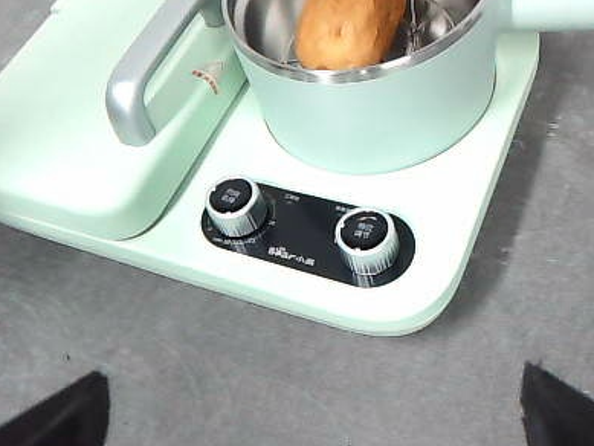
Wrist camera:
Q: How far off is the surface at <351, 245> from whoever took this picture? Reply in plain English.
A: Along the camera's viewing axis, the surface at <351, 245> is 36.7 cm out.
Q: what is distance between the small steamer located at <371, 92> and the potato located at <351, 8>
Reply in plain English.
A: Straight-line distance, the small steamer located at <371, 92> to the potato located at <351, 8>: 5.7 cm.
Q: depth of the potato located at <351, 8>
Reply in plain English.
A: Seen from the camera, the potato located at <351, 8> lies at a depth of 38.2 cm.
